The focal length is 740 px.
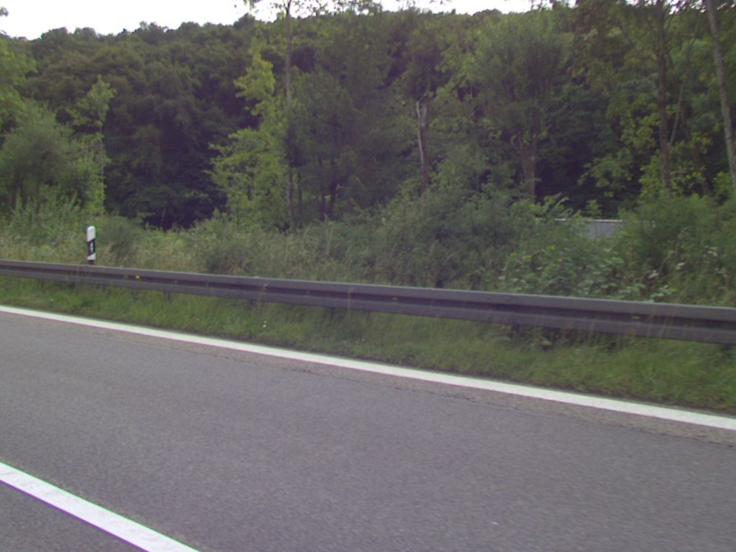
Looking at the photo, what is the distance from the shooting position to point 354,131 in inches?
1086

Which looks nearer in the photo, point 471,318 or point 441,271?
point 471,318

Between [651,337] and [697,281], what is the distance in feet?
8.73

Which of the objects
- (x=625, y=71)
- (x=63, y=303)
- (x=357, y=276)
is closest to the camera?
(x=357, y=276)

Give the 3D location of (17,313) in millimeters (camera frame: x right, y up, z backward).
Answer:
(-5744, -609, -11873)

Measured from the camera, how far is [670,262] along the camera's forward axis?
9376 mm

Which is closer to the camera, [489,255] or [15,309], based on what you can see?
[489,255]

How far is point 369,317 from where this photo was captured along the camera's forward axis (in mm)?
8793

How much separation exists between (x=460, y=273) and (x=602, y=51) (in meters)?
32.2

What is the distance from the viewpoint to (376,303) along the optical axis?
8601 millimetres

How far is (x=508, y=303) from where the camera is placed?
7529mm

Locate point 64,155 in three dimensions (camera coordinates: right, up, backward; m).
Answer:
(-16.73, 6.41, -39.40)

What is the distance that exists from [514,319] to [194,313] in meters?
4.64

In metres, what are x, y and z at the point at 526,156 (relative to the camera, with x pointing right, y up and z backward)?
(5.63, 4.16, -26.65)

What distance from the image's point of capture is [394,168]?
26.2 meters

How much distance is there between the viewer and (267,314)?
33.0 ft

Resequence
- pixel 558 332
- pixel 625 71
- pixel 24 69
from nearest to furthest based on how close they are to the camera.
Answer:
pixel 558 332 < pixel 625 71 < pixel 24 69

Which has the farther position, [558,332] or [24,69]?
[24,69]

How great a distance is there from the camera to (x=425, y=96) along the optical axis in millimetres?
26087

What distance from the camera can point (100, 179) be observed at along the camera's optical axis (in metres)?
42.7

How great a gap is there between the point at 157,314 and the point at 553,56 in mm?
19628

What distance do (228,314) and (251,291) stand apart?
1.72 ft

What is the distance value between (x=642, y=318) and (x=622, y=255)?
2.97m
